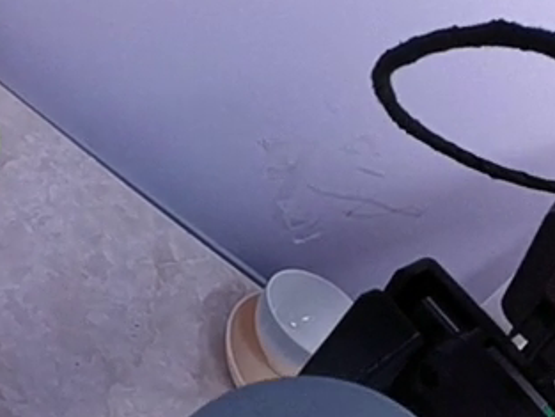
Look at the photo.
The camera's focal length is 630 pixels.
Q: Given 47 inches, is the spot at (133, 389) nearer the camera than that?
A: Yes
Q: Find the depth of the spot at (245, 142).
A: 28.3 inches
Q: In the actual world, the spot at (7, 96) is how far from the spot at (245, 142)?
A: 11.2 inches
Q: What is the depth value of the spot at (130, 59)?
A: 28.5 inches
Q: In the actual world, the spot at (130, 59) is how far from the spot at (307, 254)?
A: 12.5 inches
